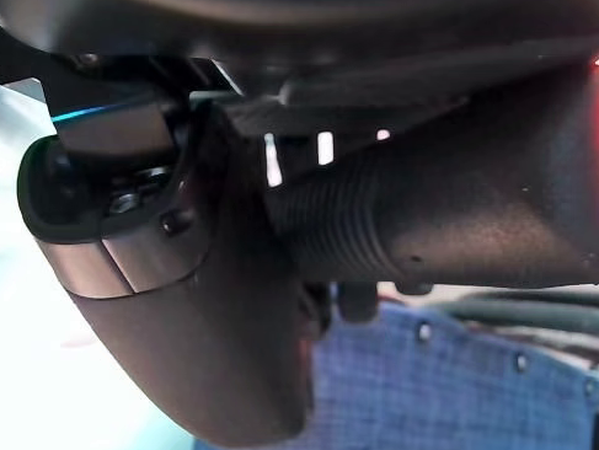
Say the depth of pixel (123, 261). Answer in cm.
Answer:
5.9
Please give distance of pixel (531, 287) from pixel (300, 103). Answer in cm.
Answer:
5.0
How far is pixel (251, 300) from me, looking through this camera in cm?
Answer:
7.3
